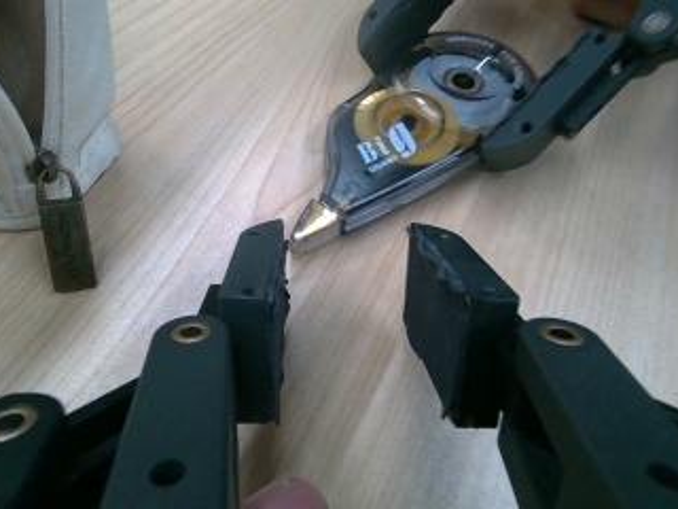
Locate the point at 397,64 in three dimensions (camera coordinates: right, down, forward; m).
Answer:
(0.019, -0.062, 0.151)

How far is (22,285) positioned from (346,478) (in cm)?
8.8

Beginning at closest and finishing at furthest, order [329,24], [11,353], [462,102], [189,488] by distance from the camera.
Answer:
[189,488], [11,353], [462,102], [329,24]

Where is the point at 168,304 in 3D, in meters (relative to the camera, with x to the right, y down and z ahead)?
(-0.042, 0.012, 0.109)

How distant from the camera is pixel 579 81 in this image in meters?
0.124

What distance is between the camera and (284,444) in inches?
3.89

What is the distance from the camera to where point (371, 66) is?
6.03 inches

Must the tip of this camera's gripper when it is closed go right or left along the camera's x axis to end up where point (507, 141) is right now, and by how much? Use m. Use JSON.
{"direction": "right", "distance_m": 0.045}

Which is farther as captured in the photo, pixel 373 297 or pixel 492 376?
pixel 373 297

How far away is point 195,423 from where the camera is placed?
0.052m

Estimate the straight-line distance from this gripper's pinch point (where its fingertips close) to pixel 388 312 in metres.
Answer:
0.019

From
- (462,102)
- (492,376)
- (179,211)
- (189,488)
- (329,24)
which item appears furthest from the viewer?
(329,24)

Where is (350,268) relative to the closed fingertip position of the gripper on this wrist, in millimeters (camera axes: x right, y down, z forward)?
(2, 2, 12)

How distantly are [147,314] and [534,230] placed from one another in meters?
0.112

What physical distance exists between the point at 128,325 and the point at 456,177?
104 millimetres

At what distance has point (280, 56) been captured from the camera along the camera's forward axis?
0.164 meters

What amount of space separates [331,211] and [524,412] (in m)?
0.072

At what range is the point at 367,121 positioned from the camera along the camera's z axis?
0.136m

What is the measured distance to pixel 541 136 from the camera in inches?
5.11

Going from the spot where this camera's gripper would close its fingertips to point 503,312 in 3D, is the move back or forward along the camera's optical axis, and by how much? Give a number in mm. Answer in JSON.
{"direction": "back", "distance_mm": 43}

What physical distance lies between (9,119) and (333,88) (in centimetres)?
10.4

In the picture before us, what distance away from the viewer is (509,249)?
13.7cm

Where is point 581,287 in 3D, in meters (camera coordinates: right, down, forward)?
(0.068, 0.009, 0.135)

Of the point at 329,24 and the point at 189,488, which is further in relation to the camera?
the point at 329,24

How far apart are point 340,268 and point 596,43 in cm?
8.8

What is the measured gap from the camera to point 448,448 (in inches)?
4.13

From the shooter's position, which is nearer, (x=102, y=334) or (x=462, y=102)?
(x=102, y=334)
